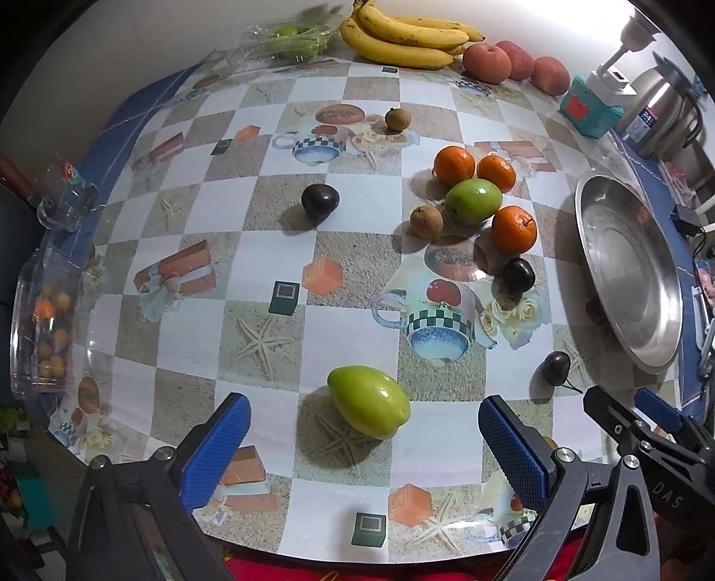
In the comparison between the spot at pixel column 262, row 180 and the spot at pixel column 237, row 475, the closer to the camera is the spot at pixel column 237, row 475.
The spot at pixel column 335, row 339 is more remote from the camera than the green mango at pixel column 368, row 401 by 4.2 centimeters.
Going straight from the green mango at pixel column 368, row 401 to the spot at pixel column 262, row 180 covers 21.0 centimeters.
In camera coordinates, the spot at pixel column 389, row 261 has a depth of 20.3 centimeters.
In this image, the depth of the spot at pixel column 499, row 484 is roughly 15.5 centimeters.
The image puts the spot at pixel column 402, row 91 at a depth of 24.9 centimeters.
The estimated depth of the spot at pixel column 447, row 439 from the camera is 17.3 centimeters.
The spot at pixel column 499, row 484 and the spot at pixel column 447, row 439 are 5.8 centimeters apart.
